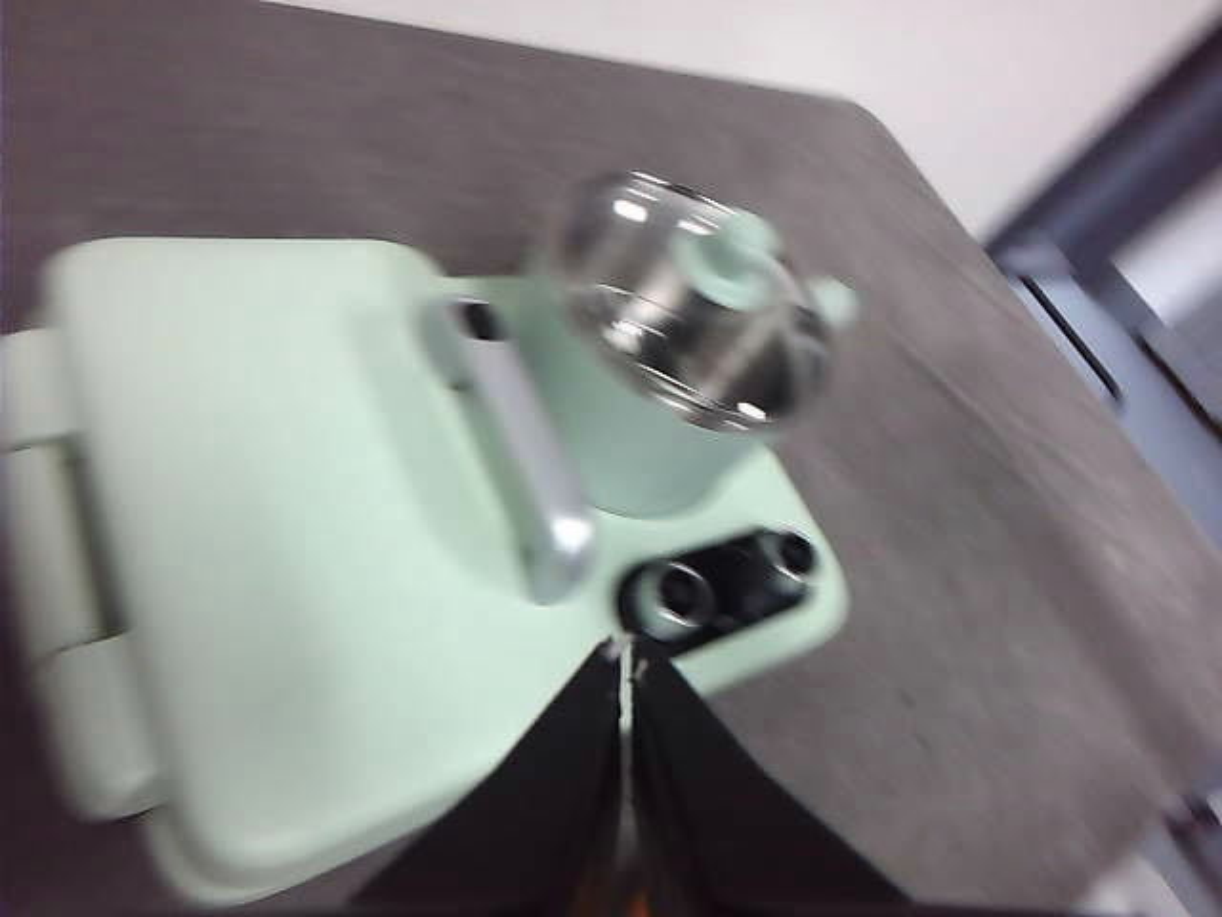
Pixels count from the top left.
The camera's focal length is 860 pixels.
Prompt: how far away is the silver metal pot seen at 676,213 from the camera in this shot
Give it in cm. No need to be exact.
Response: Around 45 centimeters.

